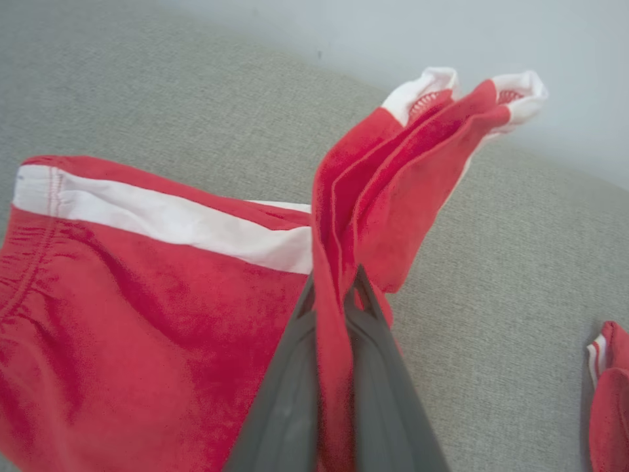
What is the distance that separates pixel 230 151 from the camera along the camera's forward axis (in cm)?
24.4

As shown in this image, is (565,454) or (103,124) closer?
(565,454)

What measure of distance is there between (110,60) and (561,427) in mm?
425

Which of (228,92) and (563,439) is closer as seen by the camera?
(563,439)

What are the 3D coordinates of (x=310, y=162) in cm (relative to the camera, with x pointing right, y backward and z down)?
(-0.3, -24.7, -5.5)

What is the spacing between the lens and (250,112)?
0.870ft

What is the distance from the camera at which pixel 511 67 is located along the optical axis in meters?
0.371

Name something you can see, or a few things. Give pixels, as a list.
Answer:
- garment [126,295]

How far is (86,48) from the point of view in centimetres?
27.5

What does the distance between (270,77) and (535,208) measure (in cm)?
25.8

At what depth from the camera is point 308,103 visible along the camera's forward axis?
281 millimetres

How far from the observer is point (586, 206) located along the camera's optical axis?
10.78 inches

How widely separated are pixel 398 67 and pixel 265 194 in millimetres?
309

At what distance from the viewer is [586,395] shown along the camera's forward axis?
190mm

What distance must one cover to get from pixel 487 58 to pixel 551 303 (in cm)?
31.0

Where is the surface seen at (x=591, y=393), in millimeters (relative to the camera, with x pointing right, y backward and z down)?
(194, -192, 110)

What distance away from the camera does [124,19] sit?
0.300 metres

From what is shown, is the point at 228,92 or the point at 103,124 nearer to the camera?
the point at 103,124
